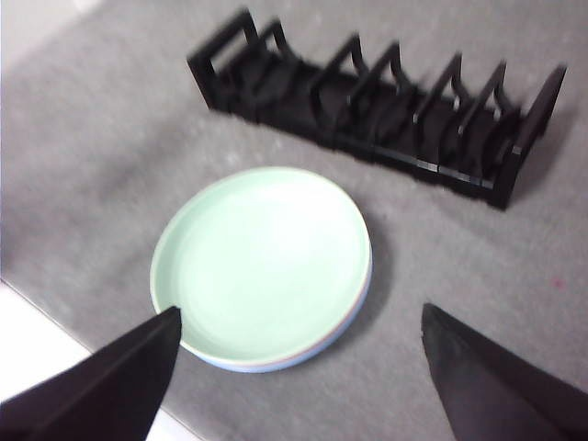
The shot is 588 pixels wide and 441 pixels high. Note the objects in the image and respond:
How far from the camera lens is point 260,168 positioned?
49.7 centimetres

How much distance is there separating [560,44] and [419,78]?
17.7 cm

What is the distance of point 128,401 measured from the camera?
0.09 metres

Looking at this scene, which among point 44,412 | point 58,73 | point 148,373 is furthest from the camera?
point 58,73

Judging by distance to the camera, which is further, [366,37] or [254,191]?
[366,37]

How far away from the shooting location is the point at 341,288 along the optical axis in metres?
0.37

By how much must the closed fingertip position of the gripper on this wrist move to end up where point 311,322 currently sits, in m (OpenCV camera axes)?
(0.008, 0.060, 0.239)

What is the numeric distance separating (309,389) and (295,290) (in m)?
0.09

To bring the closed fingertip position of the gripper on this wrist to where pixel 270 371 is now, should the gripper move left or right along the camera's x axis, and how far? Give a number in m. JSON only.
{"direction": "left", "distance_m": 0.027}

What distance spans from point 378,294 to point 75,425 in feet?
1.04

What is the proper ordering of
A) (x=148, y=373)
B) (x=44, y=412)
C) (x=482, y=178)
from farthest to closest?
(x=482, y=178) → (x=148, y=373) → (x=44, y=412)

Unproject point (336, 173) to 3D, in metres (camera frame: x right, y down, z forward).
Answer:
(0.040, -0.052, 0.467)

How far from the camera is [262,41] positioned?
533 mm

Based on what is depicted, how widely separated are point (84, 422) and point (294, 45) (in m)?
0.63

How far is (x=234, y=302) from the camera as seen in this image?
0.39 metres

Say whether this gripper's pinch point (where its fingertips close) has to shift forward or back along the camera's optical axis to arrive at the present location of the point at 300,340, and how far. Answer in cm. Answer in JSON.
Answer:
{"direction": "forward", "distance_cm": 22.9}

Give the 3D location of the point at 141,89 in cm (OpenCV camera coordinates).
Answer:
(-24.9, -20.3, 65.0)

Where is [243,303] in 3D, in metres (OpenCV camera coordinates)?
(-0.054, 0.079, 0.388)

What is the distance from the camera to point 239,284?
40.0 cm

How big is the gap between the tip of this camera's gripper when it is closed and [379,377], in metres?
0.24

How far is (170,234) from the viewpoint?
0.41 meters

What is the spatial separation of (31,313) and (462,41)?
0.61 metres

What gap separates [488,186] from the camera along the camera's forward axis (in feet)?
1.28

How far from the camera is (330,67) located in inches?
18.19

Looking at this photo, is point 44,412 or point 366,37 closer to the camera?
point 44,412

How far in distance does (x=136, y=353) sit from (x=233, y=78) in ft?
1.53

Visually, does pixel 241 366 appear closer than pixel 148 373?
No
